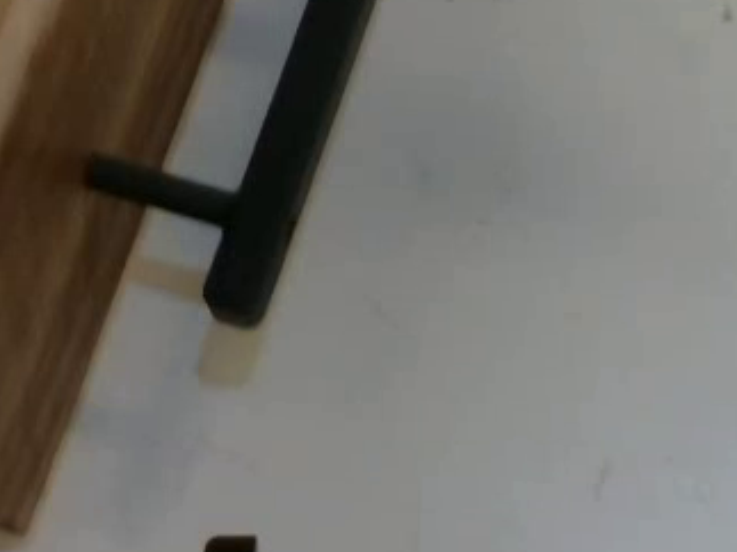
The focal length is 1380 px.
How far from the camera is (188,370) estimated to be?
41.2cm

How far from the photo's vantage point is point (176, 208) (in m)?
0.355

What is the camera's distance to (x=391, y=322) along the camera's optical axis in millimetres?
410

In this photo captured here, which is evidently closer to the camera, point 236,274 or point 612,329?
point 236,274

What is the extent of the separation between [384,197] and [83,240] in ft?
0.318

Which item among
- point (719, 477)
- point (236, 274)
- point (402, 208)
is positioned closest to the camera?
point (236, 274)

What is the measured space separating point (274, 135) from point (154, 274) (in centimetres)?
9.1

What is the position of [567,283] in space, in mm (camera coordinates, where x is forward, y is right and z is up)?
(407, 58, -2)

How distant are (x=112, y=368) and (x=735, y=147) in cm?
19.6

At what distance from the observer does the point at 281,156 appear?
1.146 ft

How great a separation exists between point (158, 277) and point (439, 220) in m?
0.088

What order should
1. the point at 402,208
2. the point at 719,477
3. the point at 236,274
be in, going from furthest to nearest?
1. the point at 402,208
2. the point at 719,477
3. the point at 236,274

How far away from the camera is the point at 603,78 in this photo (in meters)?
0.426

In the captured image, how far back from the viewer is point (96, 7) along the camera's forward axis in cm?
34.0

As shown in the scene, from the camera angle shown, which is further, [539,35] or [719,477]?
[539,35]

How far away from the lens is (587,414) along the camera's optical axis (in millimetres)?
395

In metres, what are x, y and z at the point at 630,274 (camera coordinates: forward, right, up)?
(0.406, 0.076, 0.000)

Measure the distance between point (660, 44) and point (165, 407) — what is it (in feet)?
0.609

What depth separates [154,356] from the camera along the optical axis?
41.5cm

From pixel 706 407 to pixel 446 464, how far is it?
74 mm

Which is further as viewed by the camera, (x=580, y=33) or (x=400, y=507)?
(x=580, y=33)

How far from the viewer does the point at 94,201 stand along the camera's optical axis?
1.223 feet

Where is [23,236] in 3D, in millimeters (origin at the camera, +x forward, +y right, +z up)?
(335, -84, 10)
